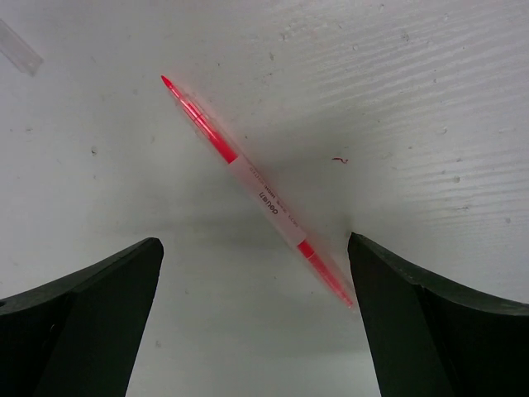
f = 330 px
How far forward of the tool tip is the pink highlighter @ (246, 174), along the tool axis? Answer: 25 millimetres
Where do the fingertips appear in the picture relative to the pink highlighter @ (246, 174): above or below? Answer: below
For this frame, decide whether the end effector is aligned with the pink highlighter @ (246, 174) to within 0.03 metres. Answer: yes
